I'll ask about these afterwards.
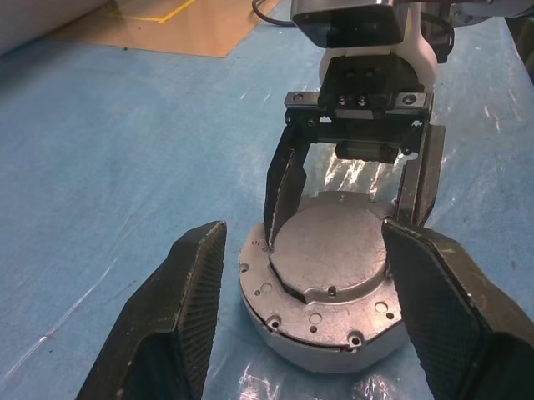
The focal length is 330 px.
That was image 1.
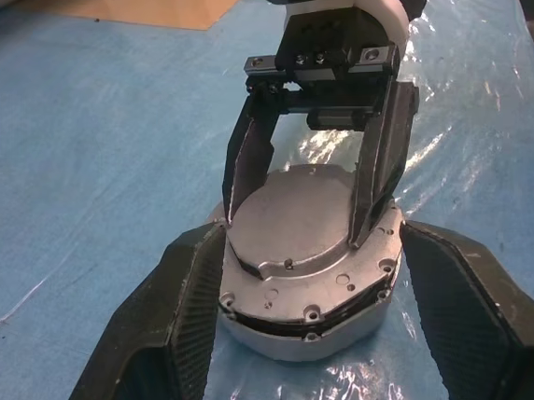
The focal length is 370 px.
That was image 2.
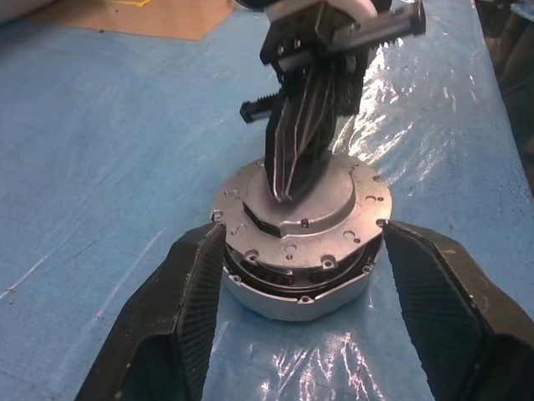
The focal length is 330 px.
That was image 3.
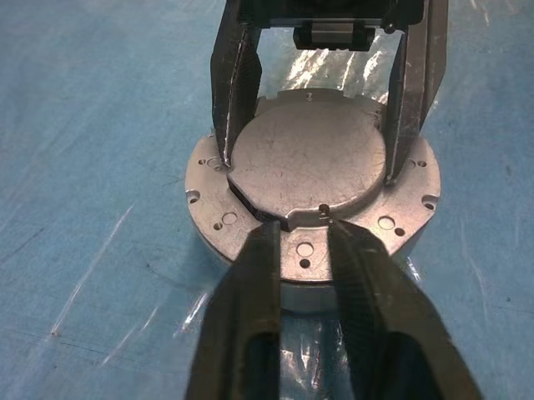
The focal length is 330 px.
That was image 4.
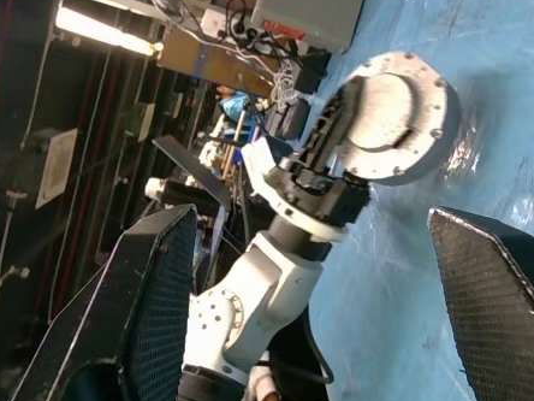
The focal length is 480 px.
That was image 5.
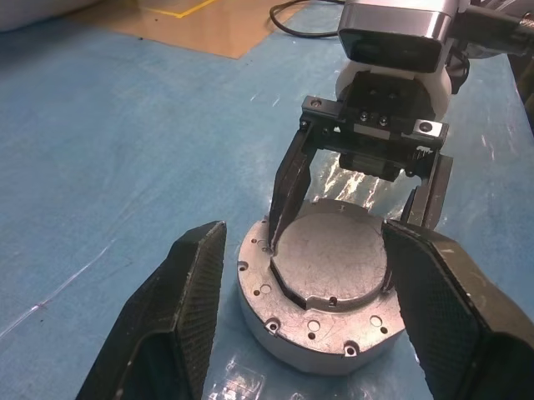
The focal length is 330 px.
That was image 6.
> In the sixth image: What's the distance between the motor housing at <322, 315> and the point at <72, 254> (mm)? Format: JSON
{"value_mm": 166}
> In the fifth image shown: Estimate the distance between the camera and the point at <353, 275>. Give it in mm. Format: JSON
{"value_mm": 480}
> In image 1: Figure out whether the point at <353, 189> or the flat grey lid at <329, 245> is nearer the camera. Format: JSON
{"value": "flat grey lid at <329, 245>"}
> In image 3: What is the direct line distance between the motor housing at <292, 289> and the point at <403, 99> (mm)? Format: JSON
{"value_mm": 257}
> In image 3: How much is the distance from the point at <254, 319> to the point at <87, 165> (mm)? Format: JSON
{"value_mm": 192}
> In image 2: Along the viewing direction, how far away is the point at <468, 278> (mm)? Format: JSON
{"value_mm": 70}
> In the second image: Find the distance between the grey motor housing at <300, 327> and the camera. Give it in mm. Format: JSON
{"value_mm": 138}
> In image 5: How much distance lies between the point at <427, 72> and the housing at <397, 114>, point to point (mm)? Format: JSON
{"value_mm": 37}
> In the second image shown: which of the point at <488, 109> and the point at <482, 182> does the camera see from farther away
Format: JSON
{"value": "point at <488, 109>"}
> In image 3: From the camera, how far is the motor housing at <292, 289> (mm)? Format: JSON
{"value_mm": 153}
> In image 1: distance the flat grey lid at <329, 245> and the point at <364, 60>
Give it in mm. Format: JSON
{"value_mm": 96}
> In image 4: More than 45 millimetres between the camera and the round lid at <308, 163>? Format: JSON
{"value": true}
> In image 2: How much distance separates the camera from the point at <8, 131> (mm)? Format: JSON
{"value_mm": 321}
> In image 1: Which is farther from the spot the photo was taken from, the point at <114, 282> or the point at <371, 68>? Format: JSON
{"value": "point at <114, 282>"}
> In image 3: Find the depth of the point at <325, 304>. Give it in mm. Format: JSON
{"value_mm": 160}
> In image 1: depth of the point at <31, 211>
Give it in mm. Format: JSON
{"value_mm": 257}
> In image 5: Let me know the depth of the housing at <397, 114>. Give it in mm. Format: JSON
{"value_mm": 321}
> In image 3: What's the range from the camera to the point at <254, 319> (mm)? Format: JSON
{"value_mm": 181}
